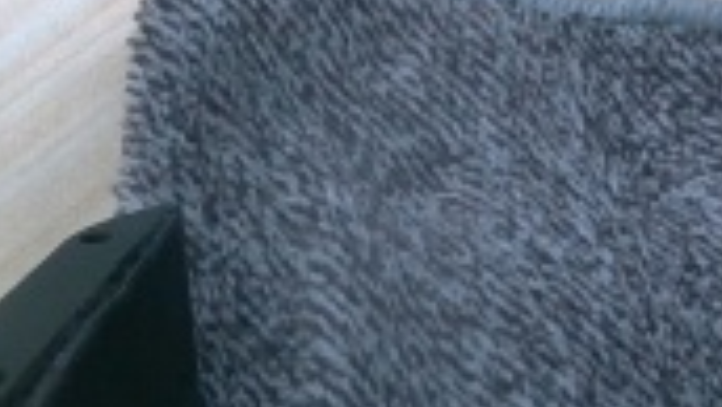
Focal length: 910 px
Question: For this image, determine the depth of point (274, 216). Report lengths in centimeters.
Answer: 12.1 cm.

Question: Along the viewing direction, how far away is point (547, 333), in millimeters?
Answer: 113 mm.

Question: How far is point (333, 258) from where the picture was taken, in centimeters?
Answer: 11.7 cm.

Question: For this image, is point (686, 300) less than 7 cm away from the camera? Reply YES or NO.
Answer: NO.

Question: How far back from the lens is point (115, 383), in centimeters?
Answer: 7.6 cm.

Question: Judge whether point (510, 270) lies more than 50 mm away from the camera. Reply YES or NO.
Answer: YES.

